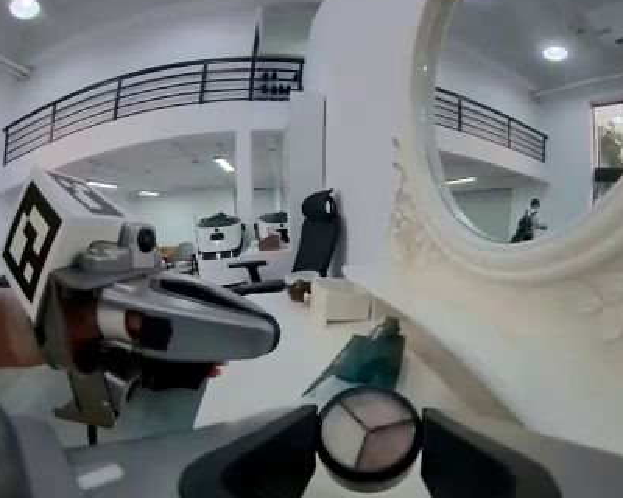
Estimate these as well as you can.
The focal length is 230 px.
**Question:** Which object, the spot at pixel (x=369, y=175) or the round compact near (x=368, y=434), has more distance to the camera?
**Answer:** spot at pixel (x=369, y=175)

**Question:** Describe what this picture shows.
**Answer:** A gripper holds a round compact with three shades of powder over a white table, with another gripper bearing a marker cube on the left, an ornate white mirror on the right, and an office chair and a balcony railing in the background.

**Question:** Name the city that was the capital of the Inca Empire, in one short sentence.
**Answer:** The capital of the Inca Empire was Cusco.

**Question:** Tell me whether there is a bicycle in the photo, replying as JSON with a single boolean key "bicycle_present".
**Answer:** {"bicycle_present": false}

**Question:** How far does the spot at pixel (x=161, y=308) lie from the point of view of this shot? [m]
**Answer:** 0.122

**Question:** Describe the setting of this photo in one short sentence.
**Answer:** It is a bright, white-walled indoor room with a white table and an upper level behind a black railing.

